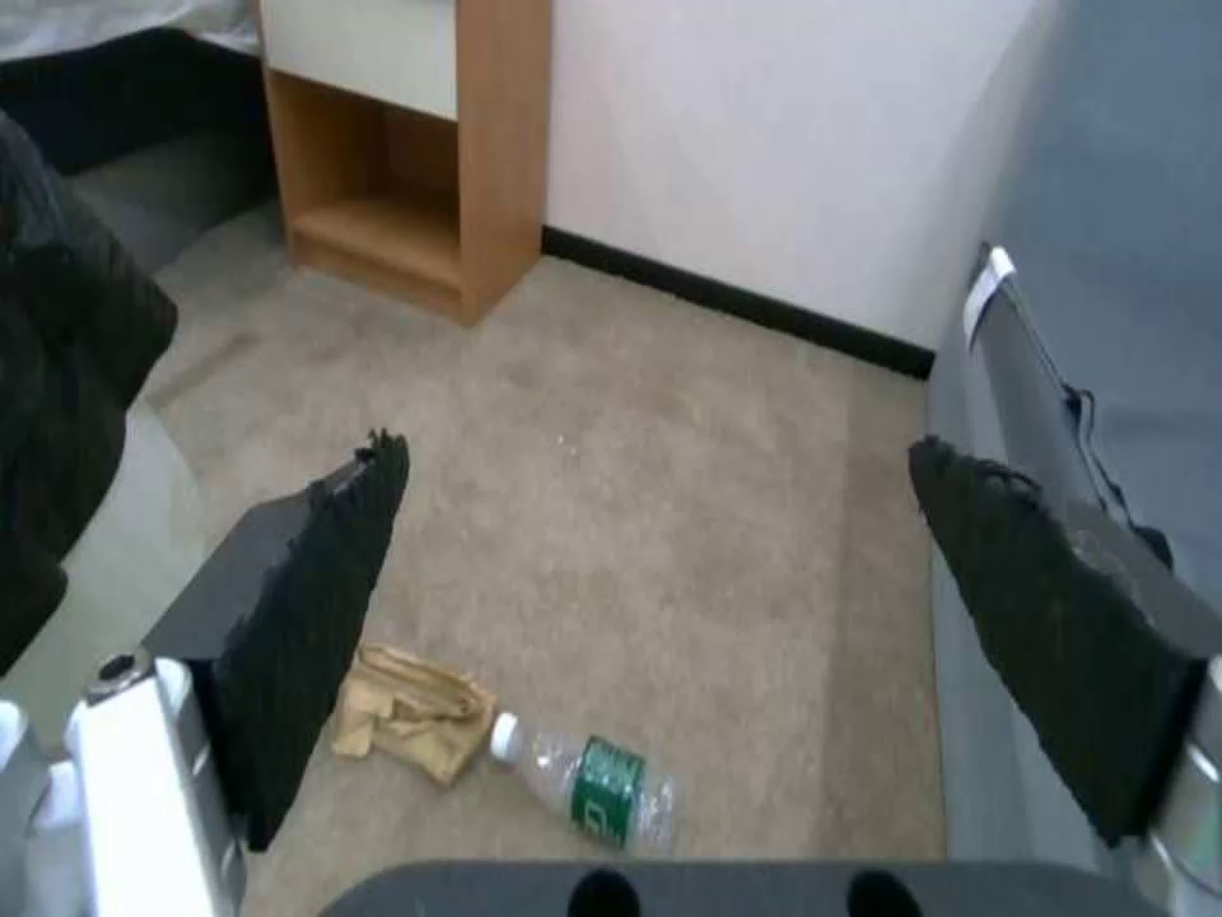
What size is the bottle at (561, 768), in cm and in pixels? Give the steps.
Real size ≈ 18.4 cm
Opposite edges: (492, 734), (674, 825)
Apparent size = √((674 - 492)² + (825 - 734)²) = 203 px
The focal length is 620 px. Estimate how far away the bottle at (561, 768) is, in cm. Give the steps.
Depth = focal length · real size / apparent size = 620 · 18.4 / 203 = 56.2 cm
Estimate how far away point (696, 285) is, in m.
1.289
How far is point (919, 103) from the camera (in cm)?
102.9
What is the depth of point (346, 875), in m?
0.519
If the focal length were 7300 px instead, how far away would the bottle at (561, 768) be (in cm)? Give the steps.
Depth = focal length · real size / apparent size = 7300 · 18.4 / 203 = 661.7 cm
